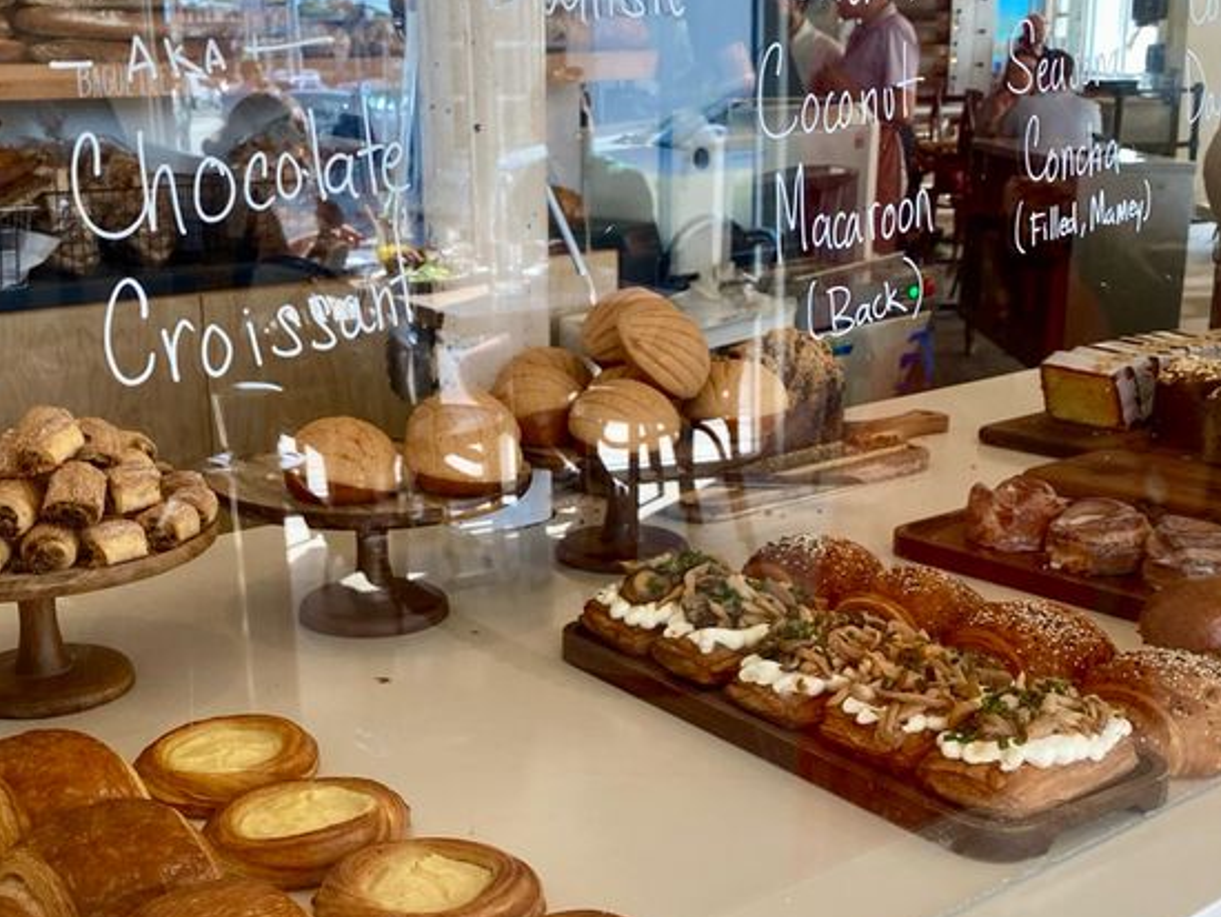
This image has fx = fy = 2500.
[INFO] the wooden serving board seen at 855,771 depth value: 1.29 metres
